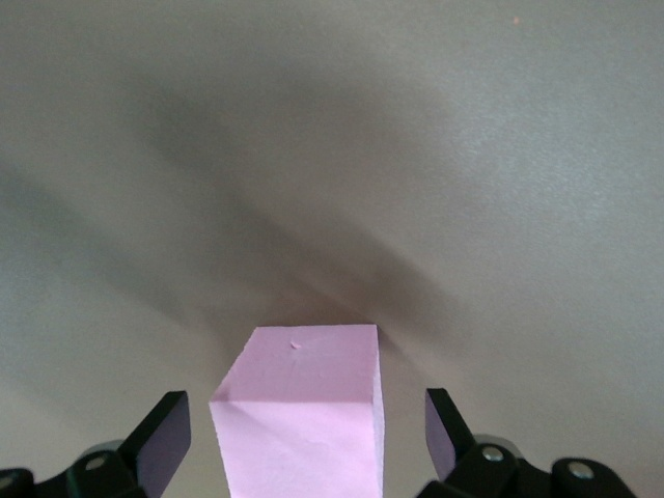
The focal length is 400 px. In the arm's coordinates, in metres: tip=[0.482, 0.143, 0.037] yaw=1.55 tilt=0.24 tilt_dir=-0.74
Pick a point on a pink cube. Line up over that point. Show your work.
Pink cube: at (305, 415)
Going straight down, the gripper lands at: (308, 396)
Offset right in the picture: about 0.004 m
Offset up in the picture: about 0.007 m, ignoring height (the point only appears below the landing spot because of the viewpoint)
Picture right, in the arm's axes = (cos(yaw), sin(yaw)) = (cos(1.55), sin(1.55)) = (0.021, 1.000)
Picture up, in the arm's axes = (-sin(yaw), cos(yaw)) = (-1.000, 0.021)
Move = offset right * picture right + offset up * picture up = 0.004 * (0.021, 1.000) + 0.007 * (-1.000, 0.021) = (-0.007, 0.004) m
Goal = tip + move = (0.482, 0.143) + (-0.007, 0.004) = (0.475, 0.147) m
Length of the move = sqrt((-0.007)^2 + 0.004^2) = 0.008 m
Lined up to begin with (within 0.02 m)? 0.008 < 0.02, so yes
